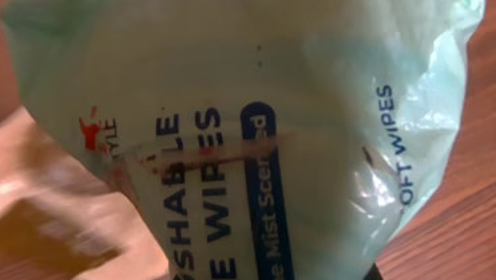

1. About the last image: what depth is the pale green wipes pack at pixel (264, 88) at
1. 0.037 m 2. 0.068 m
2
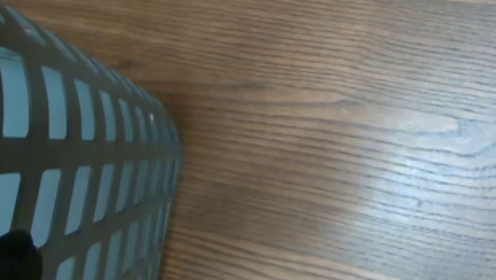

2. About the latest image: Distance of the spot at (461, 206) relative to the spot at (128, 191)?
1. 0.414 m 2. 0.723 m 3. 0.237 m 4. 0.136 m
3
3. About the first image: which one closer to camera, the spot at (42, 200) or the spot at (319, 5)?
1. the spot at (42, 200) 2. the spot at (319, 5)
2
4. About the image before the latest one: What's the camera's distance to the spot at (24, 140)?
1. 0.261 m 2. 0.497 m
1
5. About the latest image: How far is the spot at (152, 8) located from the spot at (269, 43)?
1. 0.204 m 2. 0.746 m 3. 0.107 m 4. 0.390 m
3
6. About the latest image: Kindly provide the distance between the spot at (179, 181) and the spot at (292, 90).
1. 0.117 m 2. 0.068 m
1
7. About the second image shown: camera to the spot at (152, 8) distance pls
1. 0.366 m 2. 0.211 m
1
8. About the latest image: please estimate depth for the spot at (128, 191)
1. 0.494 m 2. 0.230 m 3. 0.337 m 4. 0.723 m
2
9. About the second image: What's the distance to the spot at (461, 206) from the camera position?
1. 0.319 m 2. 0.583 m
1
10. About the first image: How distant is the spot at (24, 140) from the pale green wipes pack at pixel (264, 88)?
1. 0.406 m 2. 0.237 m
2
